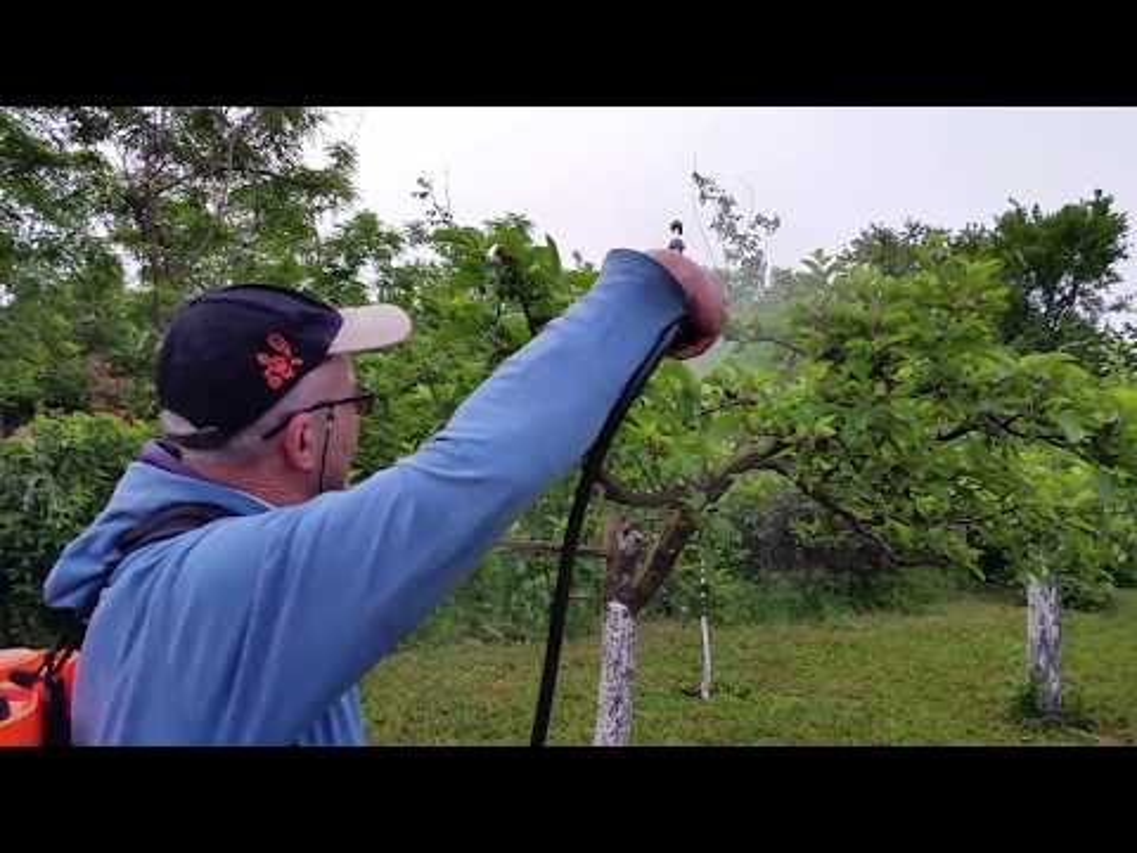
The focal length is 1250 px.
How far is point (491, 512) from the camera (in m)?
1.102
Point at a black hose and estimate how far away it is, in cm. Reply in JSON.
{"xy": [579, 522], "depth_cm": 136.0}
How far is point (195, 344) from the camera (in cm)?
135.2
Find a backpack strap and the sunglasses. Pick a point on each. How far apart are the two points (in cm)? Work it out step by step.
Backpack strap: at (81, 617), depth ≈ 136.8 cm
Sunglasses: at (354, 399), depth ≈ 144.6 cm
Offset in the image plane ≈ 37.1 cm
Depth offset = 144.6 − 136.8 = 7.8 cm
Total distance = √(offset in the image plane² + depth offset²) = √(37.1² + 7.8²) = 37.9 cm
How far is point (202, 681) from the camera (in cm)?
117.6
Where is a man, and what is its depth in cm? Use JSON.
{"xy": [316, 534], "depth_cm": 111.5}
